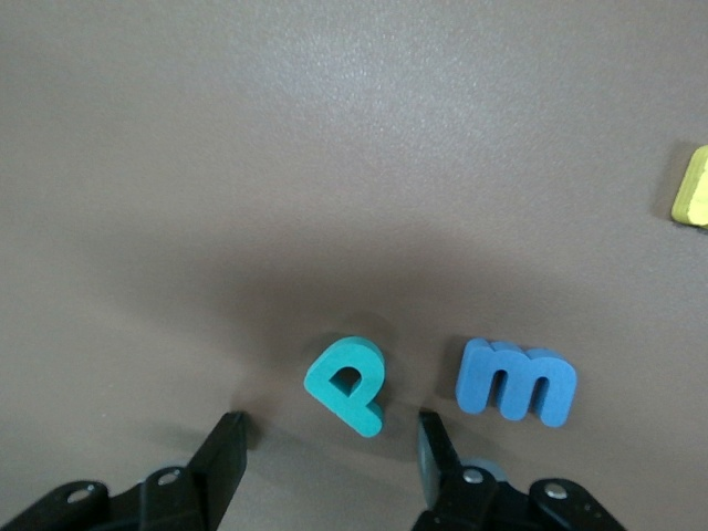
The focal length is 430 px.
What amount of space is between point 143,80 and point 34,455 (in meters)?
0.14

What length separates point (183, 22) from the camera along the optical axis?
12.8 cm

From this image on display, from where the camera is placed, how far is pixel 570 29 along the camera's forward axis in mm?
124

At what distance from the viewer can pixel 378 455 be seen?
0.15m

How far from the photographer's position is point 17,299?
14.6 centimetres

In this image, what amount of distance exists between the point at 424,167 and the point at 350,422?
0.284ft

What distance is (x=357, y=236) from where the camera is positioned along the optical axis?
13.8 cm

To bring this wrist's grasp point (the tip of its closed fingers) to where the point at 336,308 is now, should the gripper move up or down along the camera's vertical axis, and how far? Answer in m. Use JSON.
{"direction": "up", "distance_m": 0.050}

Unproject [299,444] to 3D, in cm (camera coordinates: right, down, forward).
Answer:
(-2.1, 6.2, 15.3)

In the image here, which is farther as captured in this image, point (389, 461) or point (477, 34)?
point (389, 461)

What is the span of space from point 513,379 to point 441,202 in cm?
6.2

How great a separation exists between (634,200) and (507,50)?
2.39 inches

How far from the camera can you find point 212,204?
0.452ft

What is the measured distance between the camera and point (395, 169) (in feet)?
0.44

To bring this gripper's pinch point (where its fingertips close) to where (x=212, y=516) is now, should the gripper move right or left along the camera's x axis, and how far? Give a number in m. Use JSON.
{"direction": "left", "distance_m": 0.031}

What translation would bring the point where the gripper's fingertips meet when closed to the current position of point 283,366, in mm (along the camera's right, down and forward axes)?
(-15, -29, -17)

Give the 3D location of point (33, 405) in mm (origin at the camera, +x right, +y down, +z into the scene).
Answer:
(-117, 49, 154)

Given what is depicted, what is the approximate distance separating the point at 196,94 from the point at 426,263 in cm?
8.9

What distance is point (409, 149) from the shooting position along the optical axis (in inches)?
5.21

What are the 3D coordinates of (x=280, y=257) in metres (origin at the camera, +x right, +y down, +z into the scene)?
(-0.025, -0.004, 0.140)

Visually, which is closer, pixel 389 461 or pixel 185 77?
pixel 185 77

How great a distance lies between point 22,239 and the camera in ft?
0.47

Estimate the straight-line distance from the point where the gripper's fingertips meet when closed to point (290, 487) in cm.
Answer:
2.4

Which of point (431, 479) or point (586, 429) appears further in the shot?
point (586, 429)

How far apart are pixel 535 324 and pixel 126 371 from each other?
14.2 cm
